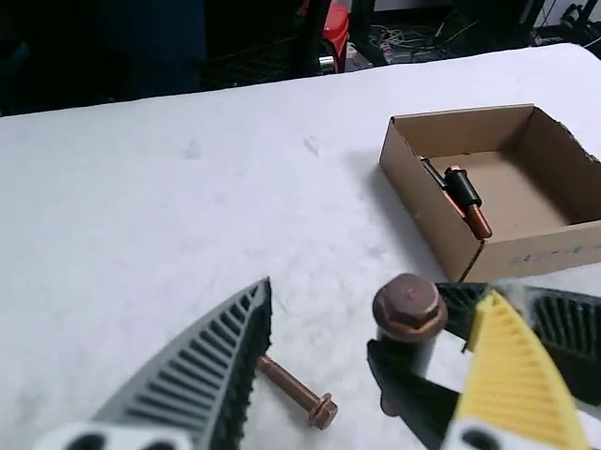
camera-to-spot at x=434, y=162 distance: 14.7 in
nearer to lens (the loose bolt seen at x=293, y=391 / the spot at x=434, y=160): The loose bolt seen at x=293, y=391
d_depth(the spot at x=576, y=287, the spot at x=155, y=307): 1.6 in
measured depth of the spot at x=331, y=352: 9.9 in
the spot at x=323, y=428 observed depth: 8.6 in
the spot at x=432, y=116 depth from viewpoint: 13.8 in
